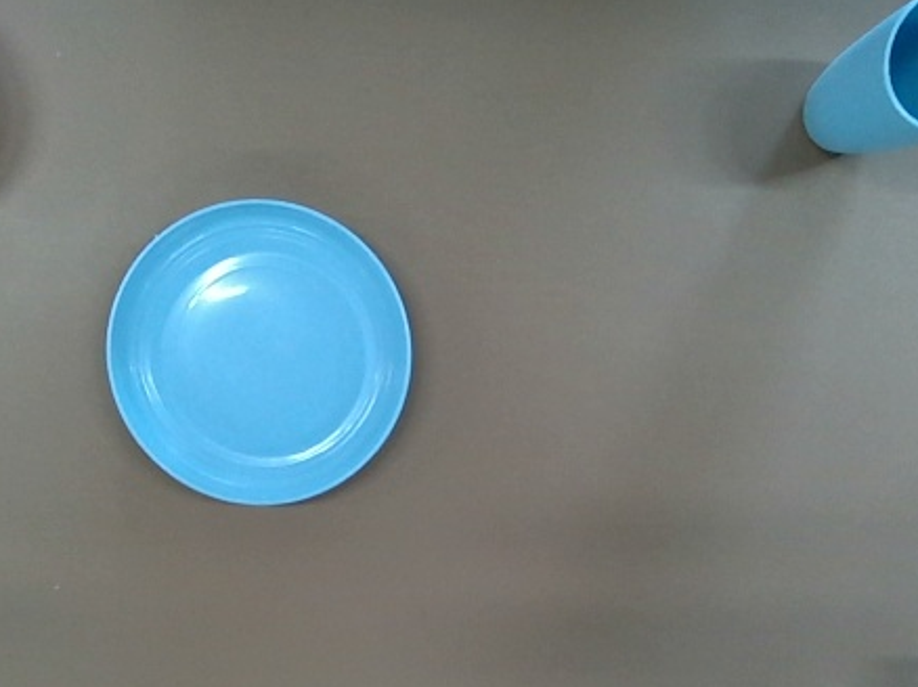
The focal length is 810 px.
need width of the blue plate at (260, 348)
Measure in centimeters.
Roughly 20.3cm.
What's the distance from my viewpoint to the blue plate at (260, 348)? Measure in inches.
Roughly 21.6in.
